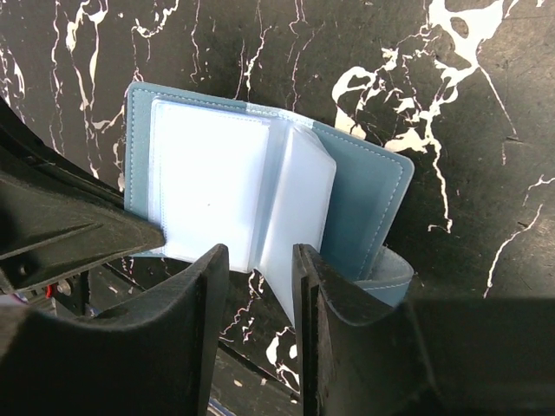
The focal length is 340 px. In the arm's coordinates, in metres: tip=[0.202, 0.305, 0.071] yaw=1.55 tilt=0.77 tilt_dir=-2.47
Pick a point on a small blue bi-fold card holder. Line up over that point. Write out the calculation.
Small blue bi-fold card holder: pixel (373, 175)
Spot straight below the gripper: (287, 231)
Offset right in the image ≈ 0.035 m
Offset up in the image ≈ 0.030 m
Image right, in the arm's axes = (cos(yaw), sin(yaw)) = (cos(1.55), sin(1.55)) = (0.021, 1.000)
Image up, in the arm's axes = (-sin(yaw), cos(yaw)) = (-1.000, 0.021)
Move = offset right · image right + offset up · image up = 0.035 · (0.021, 1.000) + 0.030 · (-1.000, 0.021) = (-0.029, 0.036) m
New position = tip + move = (0.202, 0.305) + (-0.029, 0.036) = (0.173, 0.341) m
Distance to move = √((-0.029)² + 0.036²) = 0.046 m
Lined up to begin with (within 0.02 m)? 0.046 ≥ 0.02, so no
